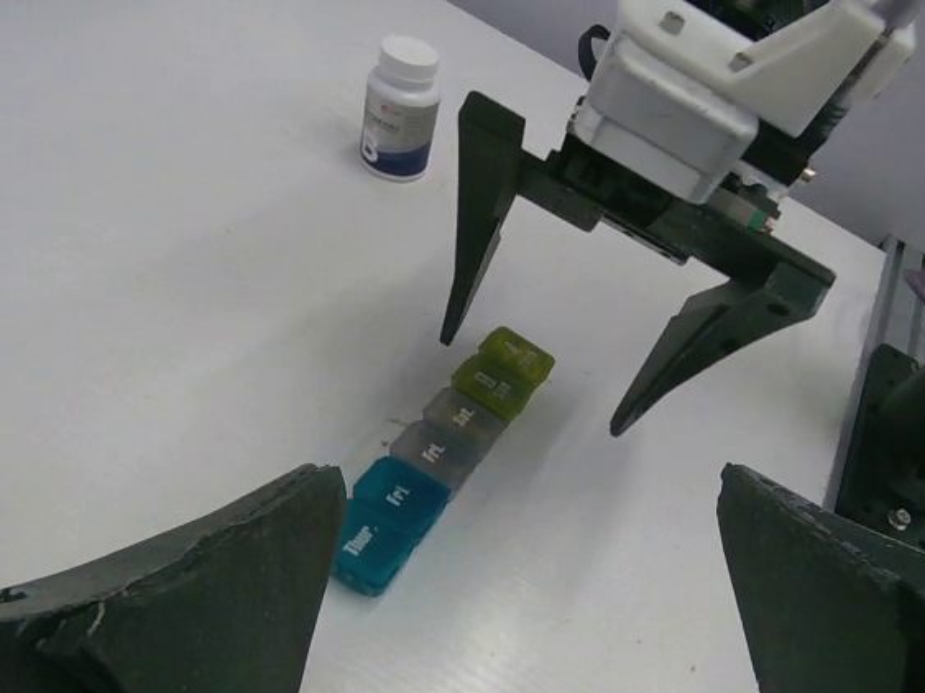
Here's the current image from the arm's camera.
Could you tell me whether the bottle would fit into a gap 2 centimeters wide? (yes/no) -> No.
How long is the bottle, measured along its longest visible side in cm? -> 9.4 centimeters.
